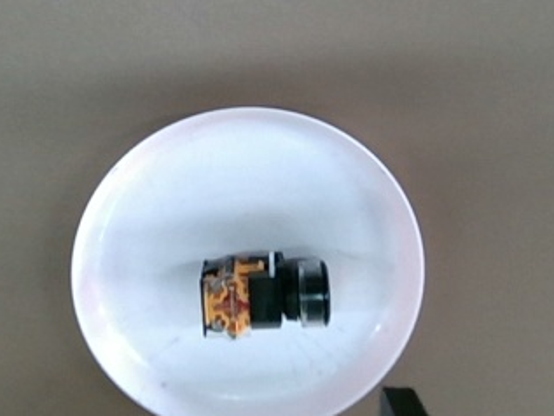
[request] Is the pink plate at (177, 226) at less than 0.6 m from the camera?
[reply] yep
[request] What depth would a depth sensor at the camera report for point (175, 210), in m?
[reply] 0.360 m
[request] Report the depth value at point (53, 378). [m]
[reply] 0.384 m
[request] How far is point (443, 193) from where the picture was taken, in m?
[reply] 0.372 m
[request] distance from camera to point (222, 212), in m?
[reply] 0.363 m
